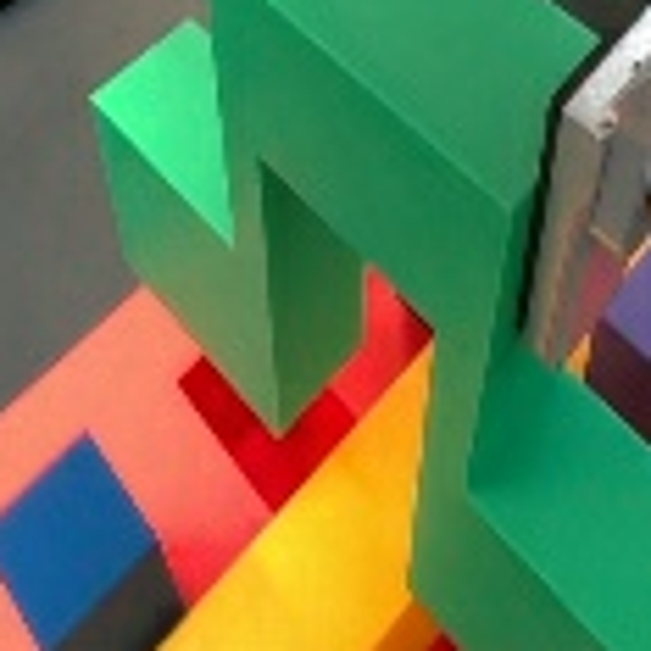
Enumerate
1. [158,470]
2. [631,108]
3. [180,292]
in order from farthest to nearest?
1. [158,470]
2. [180,292]
3. [631,108]

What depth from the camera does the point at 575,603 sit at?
14.7 centimetres

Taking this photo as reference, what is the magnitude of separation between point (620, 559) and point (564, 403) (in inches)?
1.00

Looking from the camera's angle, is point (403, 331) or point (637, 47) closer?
point (637, 47)

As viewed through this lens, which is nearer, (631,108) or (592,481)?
(631,108)

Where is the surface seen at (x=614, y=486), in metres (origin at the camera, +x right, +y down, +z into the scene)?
(0.054, 0.022, 0.158)

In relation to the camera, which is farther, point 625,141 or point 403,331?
point 403,331

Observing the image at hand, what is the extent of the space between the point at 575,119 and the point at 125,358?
0.206 meters

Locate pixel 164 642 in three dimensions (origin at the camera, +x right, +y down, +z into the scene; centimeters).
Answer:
(-4.0, 6.0, 21.9)

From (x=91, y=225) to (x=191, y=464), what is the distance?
5.92 inches

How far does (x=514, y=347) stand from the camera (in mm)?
140

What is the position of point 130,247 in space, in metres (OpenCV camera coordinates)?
(-0.052, -0.016, 0.235)

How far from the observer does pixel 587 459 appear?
0.161m

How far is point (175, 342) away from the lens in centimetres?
28.5

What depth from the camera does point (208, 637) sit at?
0.209 metres

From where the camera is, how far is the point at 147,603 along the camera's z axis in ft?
0.667

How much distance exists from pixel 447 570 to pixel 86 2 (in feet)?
1.168

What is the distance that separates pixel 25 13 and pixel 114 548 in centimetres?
32.6

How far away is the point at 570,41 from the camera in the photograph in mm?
129

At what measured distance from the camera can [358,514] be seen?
0.220 m

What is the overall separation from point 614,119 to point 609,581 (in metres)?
0.072

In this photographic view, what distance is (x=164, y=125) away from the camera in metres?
0.203

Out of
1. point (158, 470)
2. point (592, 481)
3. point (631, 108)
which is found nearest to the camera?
point (631, 108)
